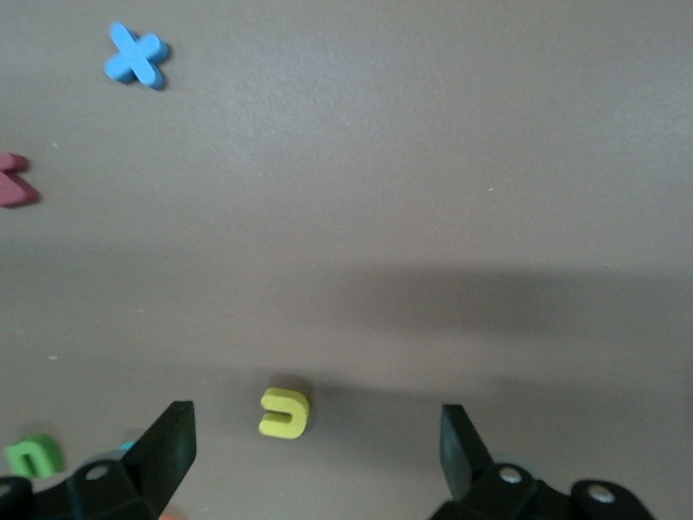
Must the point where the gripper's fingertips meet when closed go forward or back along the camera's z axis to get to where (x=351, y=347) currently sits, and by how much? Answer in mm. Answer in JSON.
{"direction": "forward", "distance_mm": 48}

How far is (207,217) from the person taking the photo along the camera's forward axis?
20.9 cm

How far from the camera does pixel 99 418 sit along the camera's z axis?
23.4cm

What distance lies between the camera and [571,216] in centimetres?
19.1

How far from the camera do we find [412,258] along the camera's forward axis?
0.202 meters

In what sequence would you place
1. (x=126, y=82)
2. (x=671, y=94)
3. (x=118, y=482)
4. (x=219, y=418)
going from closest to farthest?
(x=118, y=482), (x=671, y=94), (x=126, y=82), (x=219, y=418)

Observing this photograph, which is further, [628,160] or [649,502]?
[649,502]

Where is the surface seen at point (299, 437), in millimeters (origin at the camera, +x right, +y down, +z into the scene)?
(-27, 94, 223)

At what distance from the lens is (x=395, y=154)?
0.195 m

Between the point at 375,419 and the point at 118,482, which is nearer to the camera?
the point at 118,482

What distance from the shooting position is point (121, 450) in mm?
228

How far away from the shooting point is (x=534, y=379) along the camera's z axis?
205 mm

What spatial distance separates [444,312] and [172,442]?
13.0 centimetres

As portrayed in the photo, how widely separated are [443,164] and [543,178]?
4.6 cm

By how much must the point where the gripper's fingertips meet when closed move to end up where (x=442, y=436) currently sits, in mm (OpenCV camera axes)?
(43, 1, -19)

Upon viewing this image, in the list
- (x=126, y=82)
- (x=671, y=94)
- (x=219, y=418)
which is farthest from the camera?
(x=219, y=418)

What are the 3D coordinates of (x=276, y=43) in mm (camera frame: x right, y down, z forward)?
(-34, -101, 193)

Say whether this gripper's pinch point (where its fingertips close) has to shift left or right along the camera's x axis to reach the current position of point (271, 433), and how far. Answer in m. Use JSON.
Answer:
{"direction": "left", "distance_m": 0.029}

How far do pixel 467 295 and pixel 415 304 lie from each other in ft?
0.083

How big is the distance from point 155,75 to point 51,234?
102 mm

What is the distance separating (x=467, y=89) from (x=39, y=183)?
219 millimetres

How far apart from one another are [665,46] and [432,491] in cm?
23.5

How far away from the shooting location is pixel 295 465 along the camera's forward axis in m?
0.226

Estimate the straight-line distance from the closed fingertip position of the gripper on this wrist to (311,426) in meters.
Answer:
0.064

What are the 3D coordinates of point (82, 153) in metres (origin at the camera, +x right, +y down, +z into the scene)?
(-0.135, -0.055, 0.210)

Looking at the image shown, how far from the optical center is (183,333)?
0.723 ft

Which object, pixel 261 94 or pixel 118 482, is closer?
pixel 118 482
